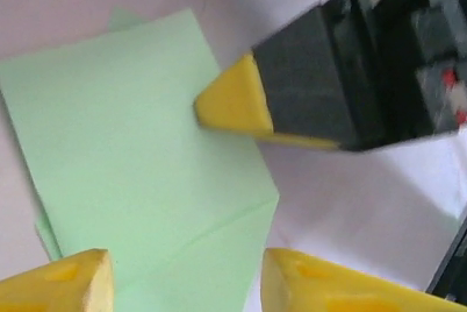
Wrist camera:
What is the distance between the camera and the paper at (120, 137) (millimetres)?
201 millimetres
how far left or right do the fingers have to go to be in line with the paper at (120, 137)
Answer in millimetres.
left 28 millimetres
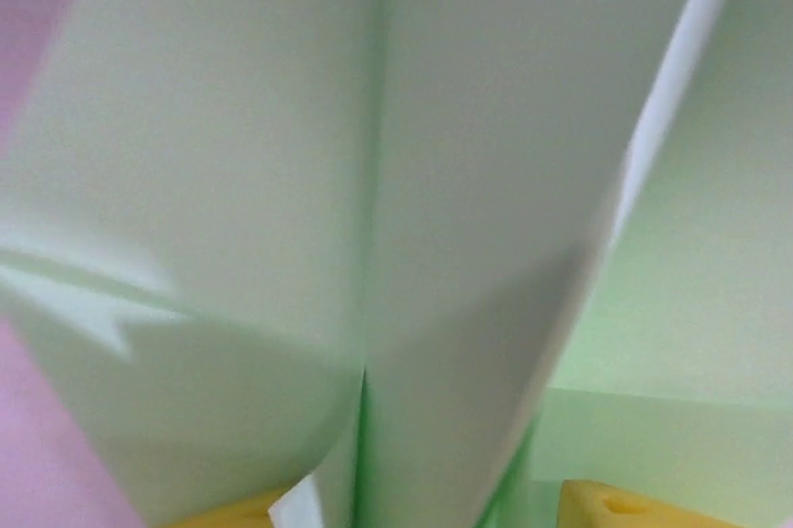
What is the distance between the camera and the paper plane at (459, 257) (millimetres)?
97 millimetres
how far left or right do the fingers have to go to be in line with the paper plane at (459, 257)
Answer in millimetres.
right 3 millimetres
